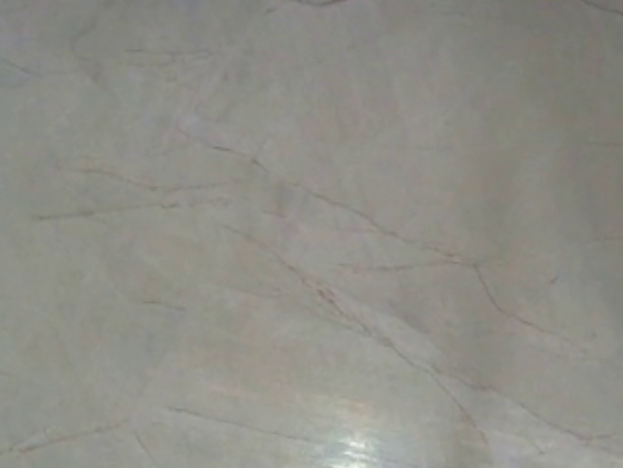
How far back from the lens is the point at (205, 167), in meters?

0.259

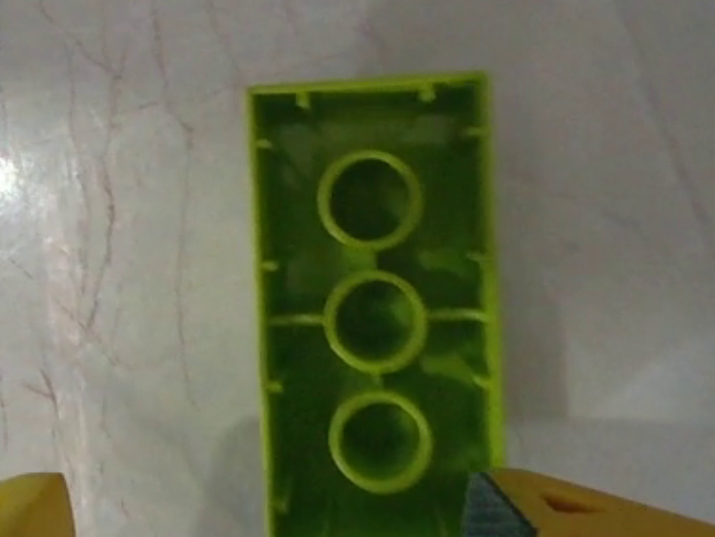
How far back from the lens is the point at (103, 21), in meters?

0.117

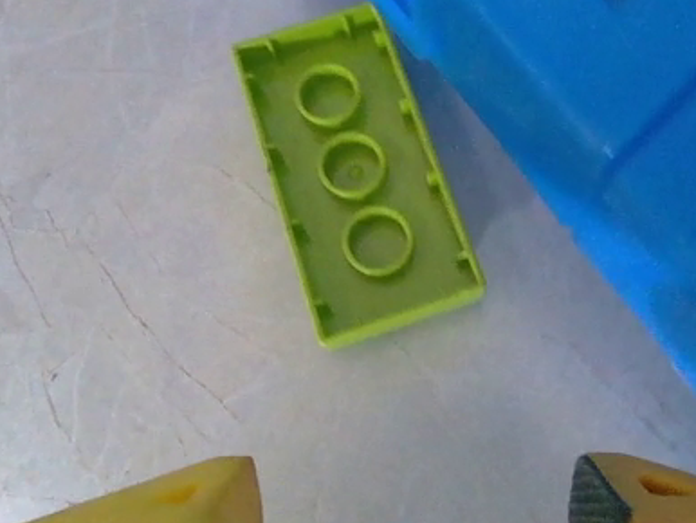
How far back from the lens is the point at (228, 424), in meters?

0.139

